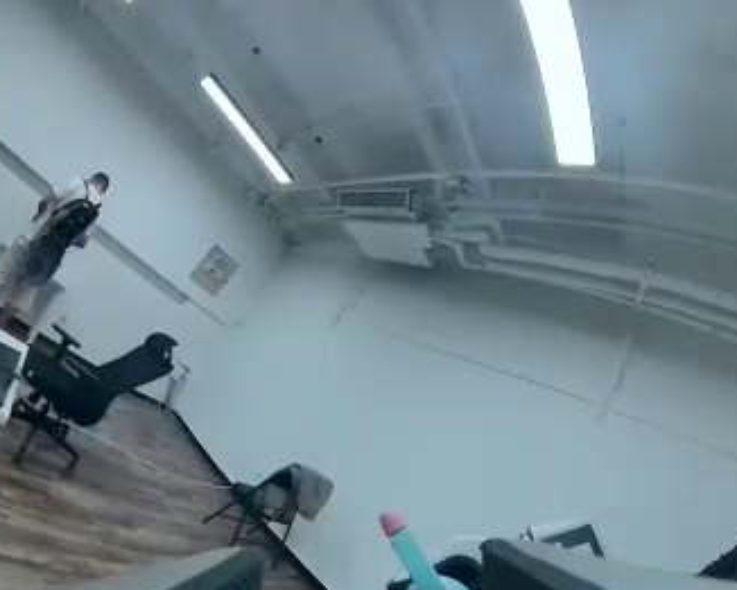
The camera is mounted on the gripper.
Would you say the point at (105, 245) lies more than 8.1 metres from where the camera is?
No.
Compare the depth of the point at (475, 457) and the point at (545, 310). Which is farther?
The point at (545, 310).
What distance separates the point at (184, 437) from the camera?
~4.20 metres.
